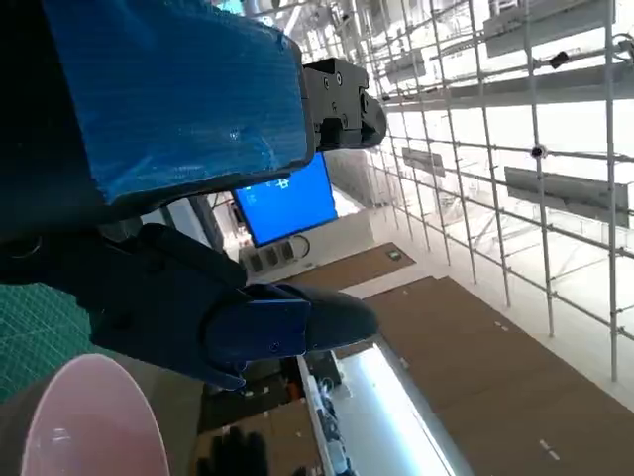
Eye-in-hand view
point (617, 301) camera distance - 2.75 m
point (188, 431) camera distance - 2.40 m
point (296, 226) camera distance - 1.53 m
the large blue display screen near (288, 203) camera distance - 1.47 m
